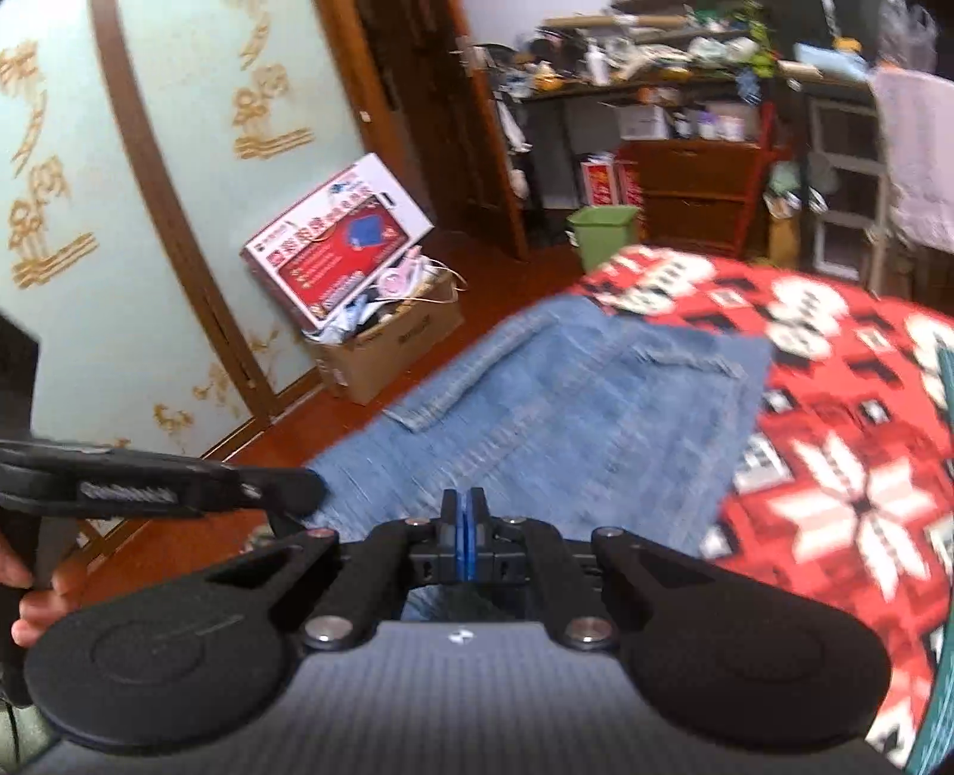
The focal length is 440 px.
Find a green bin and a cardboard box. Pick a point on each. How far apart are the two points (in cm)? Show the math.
Green bin: pixel (601, 229), depth: about 143.6 cm
Cardboard box: pixel (359, 367), depth: about 122.6 cm
Offset in the image plane: about 93.3 cm
Depth offset = 143.6 - 122.6 = 21.0 cm
Distance = sqrt(offset in the image plane^2 + depth offset^2) = sqrt(93.3^2 + 21.0^2) = 95.6 cm
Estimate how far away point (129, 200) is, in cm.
85.5
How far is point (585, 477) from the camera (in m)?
0.166
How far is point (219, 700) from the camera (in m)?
0.037
